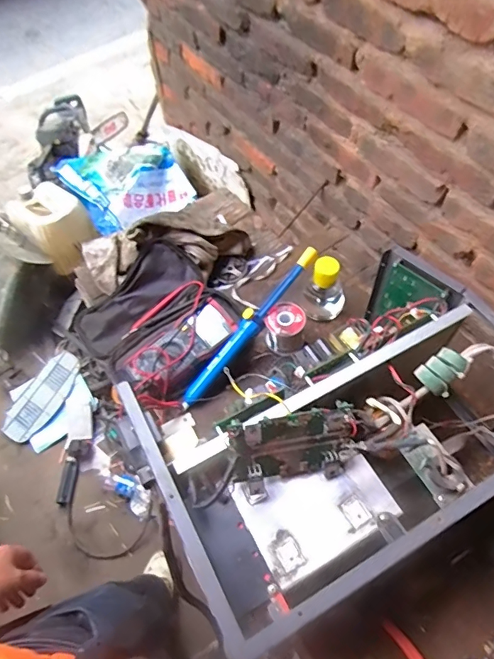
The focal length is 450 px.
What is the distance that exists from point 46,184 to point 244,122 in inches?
38.63

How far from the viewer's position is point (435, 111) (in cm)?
74.2

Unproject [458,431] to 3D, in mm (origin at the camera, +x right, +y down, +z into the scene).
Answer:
(294, 141, 618)

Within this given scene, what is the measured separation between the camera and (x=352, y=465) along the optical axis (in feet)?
1.620

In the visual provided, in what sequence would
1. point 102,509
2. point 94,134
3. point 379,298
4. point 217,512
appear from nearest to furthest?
point 217,512, point 379,298, point 102,509, point 94,134

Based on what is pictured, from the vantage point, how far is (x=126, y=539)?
4.516 ft

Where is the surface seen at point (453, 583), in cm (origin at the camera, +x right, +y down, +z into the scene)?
(24.9, 30.5, 53.7)

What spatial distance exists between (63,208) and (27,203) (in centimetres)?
15.0

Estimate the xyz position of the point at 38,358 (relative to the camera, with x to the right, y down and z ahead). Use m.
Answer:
(-0.817, 0.114, 1.743)

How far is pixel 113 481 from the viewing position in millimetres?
1450

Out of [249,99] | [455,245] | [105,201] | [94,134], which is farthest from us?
[94,134]

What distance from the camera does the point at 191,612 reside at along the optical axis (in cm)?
123.0

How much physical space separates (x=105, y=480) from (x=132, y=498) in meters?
0.117

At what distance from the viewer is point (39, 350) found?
5.778 feet

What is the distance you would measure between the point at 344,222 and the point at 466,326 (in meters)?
0.382

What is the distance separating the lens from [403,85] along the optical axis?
2.526 feet

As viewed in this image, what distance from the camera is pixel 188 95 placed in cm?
145.9

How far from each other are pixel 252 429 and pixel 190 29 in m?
1.234

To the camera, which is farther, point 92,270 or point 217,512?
point 92,270

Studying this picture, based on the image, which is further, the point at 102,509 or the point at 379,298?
the point at 102,509

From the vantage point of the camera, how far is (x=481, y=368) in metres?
0.721

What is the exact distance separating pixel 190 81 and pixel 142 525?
4.572 feet

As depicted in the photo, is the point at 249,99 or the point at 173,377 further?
the point at 249,99
